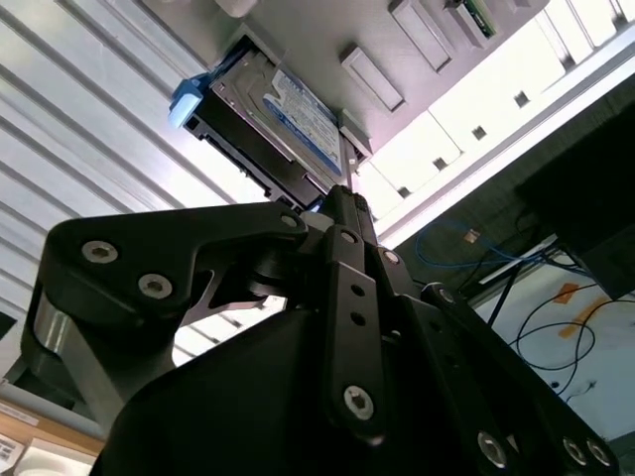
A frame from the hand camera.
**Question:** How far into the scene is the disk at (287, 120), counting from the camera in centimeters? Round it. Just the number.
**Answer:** 21

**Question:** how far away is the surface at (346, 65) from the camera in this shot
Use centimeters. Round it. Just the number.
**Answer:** 28

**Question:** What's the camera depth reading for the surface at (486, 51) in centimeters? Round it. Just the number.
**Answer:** 28

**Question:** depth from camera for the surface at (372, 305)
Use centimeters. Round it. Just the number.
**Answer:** 9

